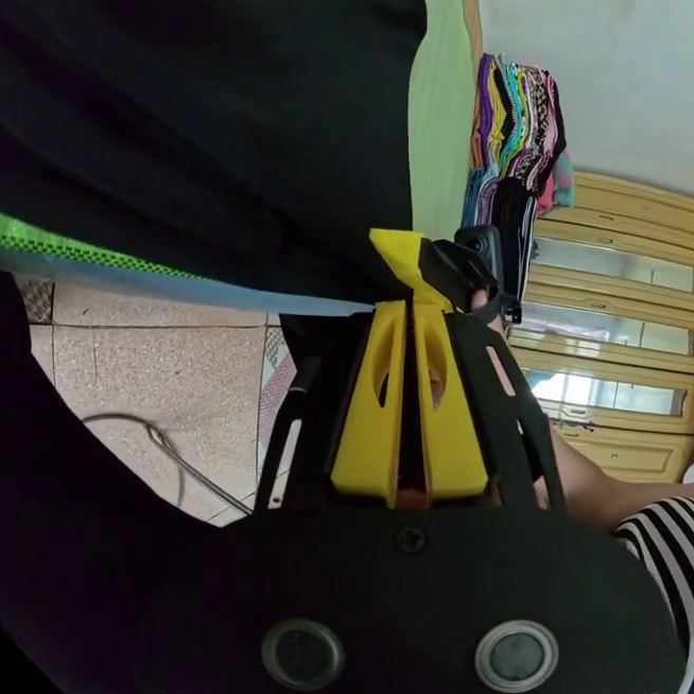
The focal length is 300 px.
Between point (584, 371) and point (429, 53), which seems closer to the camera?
point (429, 53)

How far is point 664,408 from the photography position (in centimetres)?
113.1

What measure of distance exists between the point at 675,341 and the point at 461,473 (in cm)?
218.7

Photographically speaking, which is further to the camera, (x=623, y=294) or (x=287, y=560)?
(x=623, y=294)

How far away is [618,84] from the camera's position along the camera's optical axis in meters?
0.543

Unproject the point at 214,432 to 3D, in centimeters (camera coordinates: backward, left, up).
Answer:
(-91.6, 43.2, -27.5)

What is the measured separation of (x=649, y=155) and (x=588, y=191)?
1.488 ft

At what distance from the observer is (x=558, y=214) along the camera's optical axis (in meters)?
1.310

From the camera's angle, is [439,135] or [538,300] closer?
[439,135]

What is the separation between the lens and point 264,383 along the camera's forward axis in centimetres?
107.2

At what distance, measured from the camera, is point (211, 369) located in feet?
2.833

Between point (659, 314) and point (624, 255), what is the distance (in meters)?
0.437

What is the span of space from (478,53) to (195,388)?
140.5 centimetres

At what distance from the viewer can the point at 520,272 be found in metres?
0.793

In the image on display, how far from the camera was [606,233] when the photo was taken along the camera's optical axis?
120.0 centimetres

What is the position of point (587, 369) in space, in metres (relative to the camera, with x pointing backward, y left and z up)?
(-1.358, -1.371, -0.167)

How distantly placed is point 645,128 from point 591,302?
102.4 centimetres

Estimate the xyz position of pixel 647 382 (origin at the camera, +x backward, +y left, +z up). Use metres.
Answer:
(-1.169, -1.749, -0.273)

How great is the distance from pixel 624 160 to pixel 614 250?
55.6cm

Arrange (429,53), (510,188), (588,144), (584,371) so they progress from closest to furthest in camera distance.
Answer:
(429,53) < (510,188) < (588,144) < (584,371)

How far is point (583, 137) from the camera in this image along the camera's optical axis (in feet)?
3.157

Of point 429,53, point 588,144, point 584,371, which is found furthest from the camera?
point 584,371

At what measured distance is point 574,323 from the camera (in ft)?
4.545
